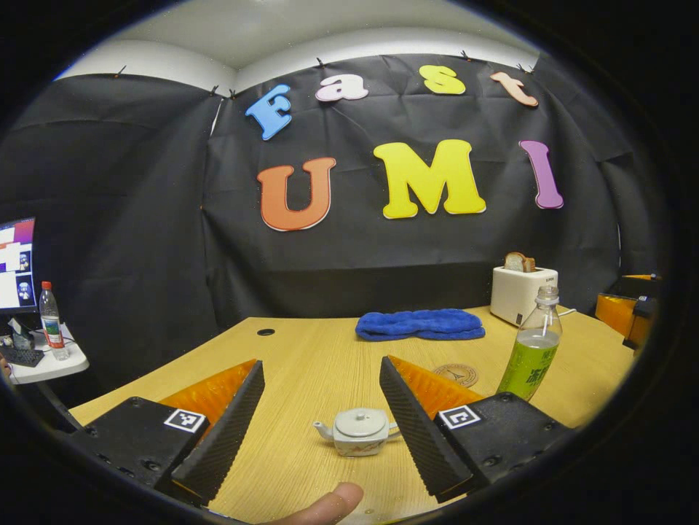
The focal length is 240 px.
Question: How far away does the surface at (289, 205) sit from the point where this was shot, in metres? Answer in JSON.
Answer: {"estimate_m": 0.770}

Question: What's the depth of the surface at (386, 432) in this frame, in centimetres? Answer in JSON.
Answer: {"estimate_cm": 16.8}

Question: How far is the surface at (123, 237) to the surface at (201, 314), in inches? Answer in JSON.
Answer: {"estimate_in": 17.9}

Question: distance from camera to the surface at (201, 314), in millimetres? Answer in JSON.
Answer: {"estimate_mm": 746}

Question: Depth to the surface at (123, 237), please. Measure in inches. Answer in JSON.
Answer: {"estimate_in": 19.3}

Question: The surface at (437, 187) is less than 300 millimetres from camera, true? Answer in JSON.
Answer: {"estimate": false}

